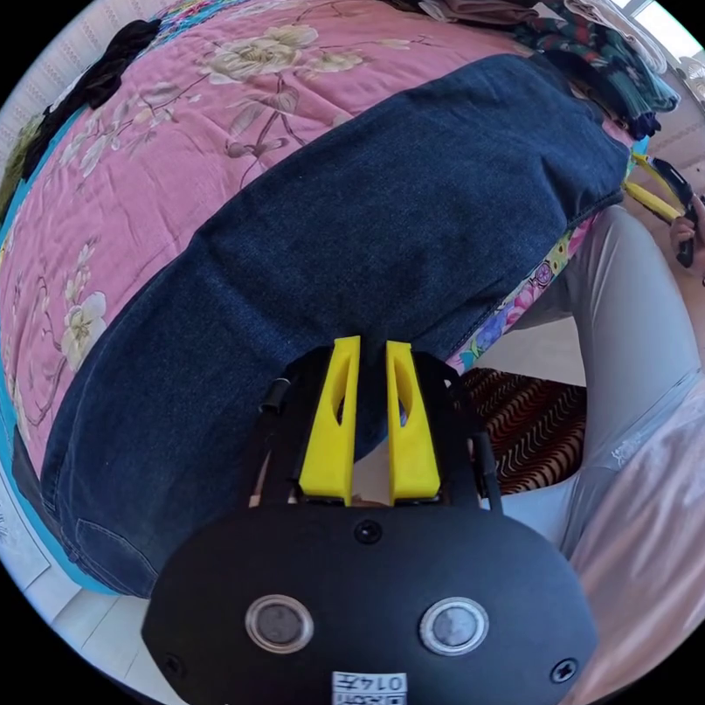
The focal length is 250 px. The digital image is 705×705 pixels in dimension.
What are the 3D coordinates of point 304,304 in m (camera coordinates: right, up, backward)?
(-0.031, 0.031, -0.155)

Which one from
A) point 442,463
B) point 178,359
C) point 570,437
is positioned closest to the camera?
point 442,463

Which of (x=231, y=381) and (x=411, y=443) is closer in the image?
(x=411, y=443)

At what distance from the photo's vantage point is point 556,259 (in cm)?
22.4

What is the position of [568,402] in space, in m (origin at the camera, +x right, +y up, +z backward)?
(0.334, -0.084, -0.286)

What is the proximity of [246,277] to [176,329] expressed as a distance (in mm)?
63

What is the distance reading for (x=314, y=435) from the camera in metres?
0.08

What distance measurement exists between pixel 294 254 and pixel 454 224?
11.6cm

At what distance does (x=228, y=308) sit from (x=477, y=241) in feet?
0.60

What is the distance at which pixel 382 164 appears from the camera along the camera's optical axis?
147mm

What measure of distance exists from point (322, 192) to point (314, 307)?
8.1 cm

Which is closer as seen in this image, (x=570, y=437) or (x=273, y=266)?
(x=273, y=266)

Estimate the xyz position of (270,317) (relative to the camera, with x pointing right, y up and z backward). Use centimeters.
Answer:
(-5.4, 2.2, -15.5)

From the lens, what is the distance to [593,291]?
233 mm

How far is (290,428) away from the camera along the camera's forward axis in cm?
8.0

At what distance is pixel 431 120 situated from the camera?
144 mm

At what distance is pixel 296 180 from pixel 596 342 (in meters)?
0.39

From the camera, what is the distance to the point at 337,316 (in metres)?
0.16

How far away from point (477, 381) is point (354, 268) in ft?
1.71

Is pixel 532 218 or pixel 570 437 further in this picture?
pixel 570 437

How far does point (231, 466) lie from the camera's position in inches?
6.27

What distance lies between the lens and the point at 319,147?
140 mm

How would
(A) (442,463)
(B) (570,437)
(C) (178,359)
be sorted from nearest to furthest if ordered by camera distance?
(A) (442,463) < (C) (178,359) < (B) (570,437)
